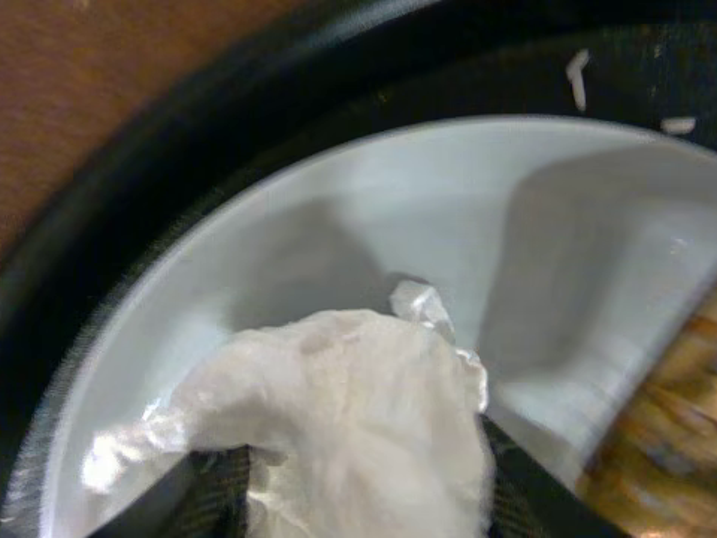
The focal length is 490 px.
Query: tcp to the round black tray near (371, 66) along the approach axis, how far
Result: around 32mm
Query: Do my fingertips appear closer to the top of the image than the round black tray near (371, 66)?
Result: nope
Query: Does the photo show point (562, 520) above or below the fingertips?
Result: below
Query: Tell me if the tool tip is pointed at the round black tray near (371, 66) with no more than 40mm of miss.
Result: nope
